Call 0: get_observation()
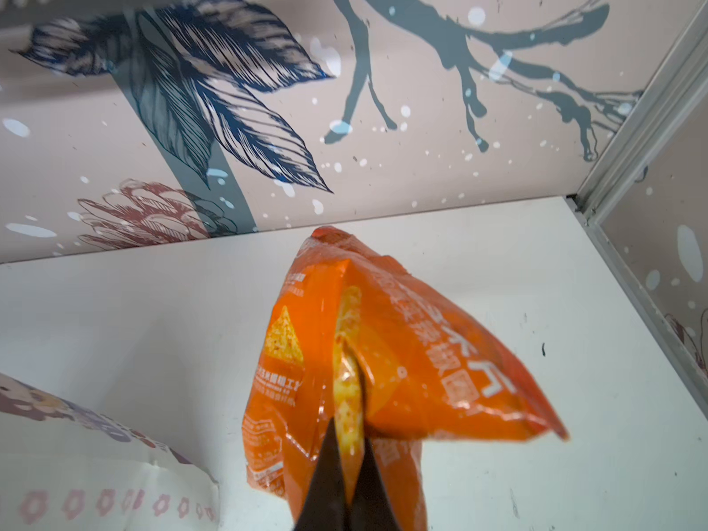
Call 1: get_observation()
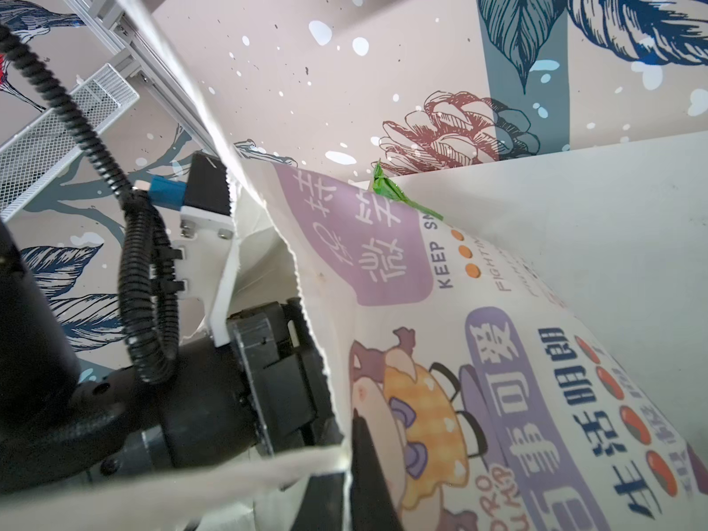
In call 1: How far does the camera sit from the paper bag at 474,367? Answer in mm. 132 mm
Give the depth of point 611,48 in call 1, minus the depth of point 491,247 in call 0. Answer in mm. -130 mm
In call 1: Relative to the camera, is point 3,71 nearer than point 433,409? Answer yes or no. No
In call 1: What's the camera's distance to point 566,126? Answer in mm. 397 mm
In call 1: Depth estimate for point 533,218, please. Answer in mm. 373 mm
